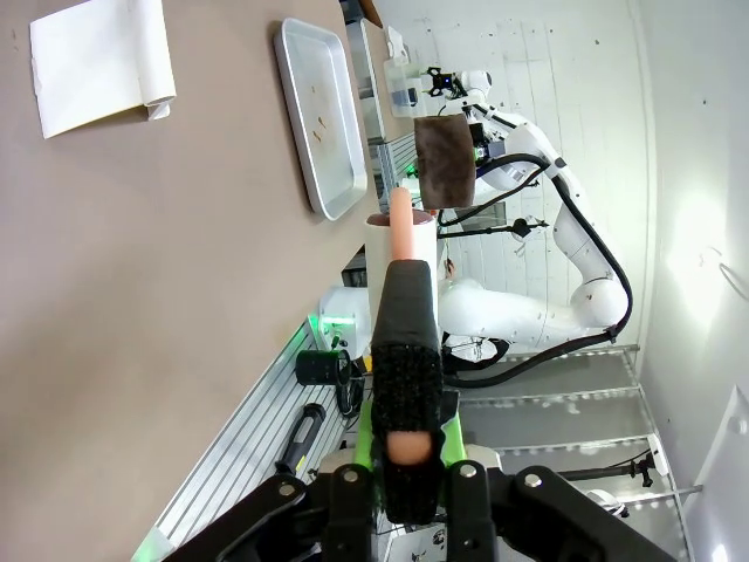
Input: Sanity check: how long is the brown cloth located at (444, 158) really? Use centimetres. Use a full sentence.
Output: End to end, the brown cloth located at (444, 158) spans about 16.3 centimetres.
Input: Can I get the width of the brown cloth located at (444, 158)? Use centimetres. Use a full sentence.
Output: Width-wise, the brown cloth located at (444, 158) comes in at 10.1 centimetres.
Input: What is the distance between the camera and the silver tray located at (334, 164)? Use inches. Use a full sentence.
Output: The z-distance from the camera to the silver tray located at (334, 164) is 31.6 inches.
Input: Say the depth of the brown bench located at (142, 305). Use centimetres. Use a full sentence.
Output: In camera coordinates, the brown bench located at (142, 305) has a depth of 34.3 centimetres.
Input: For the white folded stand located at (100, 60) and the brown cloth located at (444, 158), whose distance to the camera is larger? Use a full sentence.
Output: Looking at the white folded stand located at (100, 60) and the brown cloth located at (444, 158), the one further back is the brown cloth.
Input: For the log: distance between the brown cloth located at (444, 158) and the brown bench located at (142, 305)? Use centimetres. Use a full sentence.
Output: The Euclidean distance from the brown cloth located at (444, 158) to the brown bench located at (142, 305) measures 55.2 centimetres.
